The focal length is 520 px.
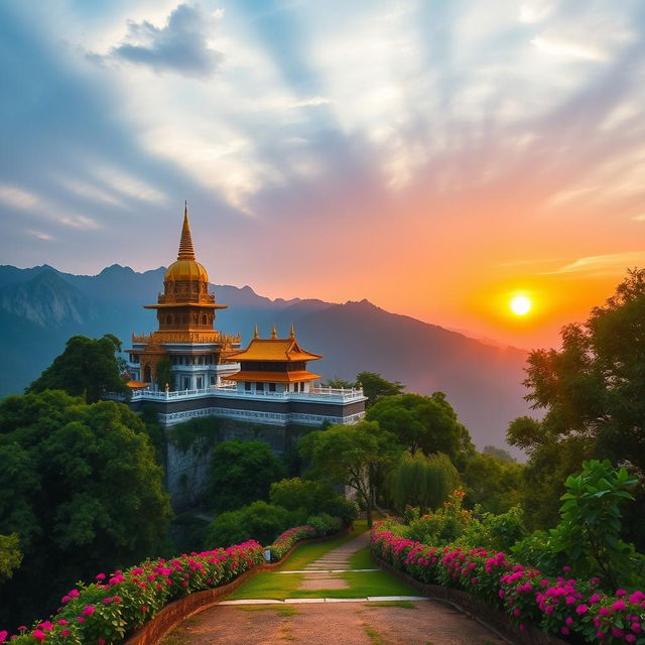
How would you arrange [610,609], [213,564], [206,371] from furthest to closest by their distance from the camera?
[206,371], [213,564], [610,609]

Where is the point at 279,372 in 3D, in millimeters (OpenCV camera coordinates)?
(-2754, 3208, 33312)

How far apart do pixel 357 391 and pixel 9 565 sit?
20.1 metres

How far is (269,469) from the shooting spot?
2844cm

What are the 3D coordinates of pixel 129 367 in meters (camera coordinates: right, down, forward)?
(-15.03, 3.49, 40.34)

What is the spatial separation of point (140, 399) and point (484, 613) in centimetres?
2867

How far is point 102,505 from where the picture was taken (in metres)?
20.4

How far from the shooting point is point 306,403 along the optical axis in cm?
3161

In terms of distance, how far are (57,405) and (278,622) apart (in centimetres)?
2087

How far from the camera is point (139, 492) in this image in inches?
855

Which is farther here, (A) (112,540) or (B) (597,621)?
(A) (112,540)

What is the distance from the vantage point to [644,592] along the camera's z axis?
6.24 metres

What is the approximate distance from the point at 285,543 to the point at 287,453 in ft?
45.4

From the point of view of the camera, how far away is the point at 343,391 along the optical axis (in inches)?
1232

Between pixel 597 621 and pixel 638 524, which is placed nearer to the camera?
pixel 597 621

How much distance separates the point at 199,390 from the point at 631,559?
30.6 metres

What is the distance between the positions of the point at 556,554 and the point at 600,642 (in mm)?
1636

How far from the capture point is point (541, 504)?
14.4 meters

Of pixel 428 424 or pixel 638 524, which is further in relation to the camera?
pixel 428 424

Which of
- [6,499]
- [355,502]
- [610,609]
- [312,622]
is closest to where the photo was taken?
[610,609]

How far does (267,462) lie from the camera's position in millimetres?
28688

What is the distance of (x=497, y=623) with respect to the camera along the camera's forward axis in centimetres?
755

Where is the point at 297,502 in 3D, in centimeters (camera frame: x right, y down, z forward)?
(-113, 827, 2381)
